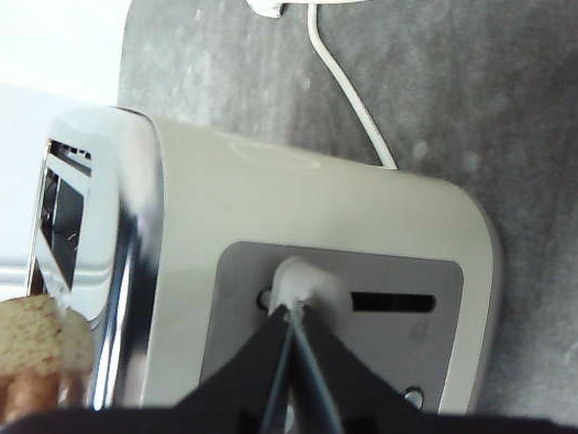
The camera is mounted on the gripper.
From the viewpoint of this photo, the button at pixel 304,281 is 142 millimeters away.
From the camera's viewpoint, the farther of pixel 400,4 and pixel 481,359 is pixel 400,4.
The distance between the lens and pixel 159,142 is 154 millimeters.
Weighing pixel 422,337 against pixel 22,153 for camera distance, the nearer is pixel 422,337.
Pixel 328,241 sits 170 millimeters from the camera.
The segment joining pixel 574,186 and pixel 159,142 has a length of 176 millimeters.
The real-world distance between the button at pixel 304,281 and pixel 481,359 is approximately 120 millimeters.
